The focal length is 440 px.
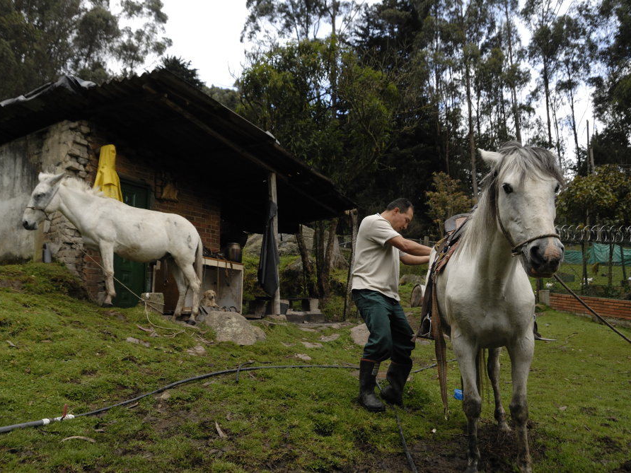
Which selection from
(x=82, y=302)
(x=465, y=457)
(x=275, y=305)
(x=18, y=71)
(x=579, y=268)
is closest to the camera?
(x=465, y=457)

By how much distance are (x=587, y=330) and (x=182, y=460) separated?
30.4ft

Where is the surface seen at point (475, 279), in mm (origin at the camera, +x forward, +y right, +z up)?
(2865, 1042, -281)

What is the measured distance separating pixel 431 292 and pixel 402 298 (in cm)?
990

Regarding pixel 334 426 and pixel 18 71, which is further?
pixel 18 71

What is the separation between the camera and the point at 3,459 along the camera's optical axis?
8.39ft

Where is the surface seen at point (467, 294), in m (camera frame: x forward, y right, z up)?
(2.90, 1.01, -0.38)

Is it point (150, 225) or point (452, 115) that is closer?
point (150, 225)

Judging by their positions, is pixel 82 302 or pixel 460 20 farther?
pixel 460 20

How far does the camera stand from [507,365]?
6.58m

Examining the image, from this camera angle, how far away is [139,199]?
27.1 feet

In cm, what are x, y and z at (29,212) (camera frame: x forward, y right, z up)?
(588, -393, 33)

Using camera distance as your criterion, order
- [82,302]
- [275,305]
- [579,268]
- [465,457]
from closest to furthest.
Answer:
[465,457]
[82,302]
[275,305]
[579,268]

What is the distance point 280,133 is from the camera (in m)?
13.0

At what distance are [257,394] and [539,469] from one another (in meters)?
2.30

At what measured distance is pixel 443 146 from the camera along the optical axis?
87.4 ft

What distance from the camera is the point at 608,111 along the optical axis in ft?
98.2

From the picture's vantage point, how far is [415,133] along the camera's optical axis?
25.5 m

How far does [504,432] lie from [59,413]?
343cm

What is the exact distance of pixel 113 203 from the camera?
6350 mm

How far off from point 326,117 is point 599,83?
25424 mm

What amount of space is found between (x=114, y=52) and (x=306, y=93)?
73.2 feet

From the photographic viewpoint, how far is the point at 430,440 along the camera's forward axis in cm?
342
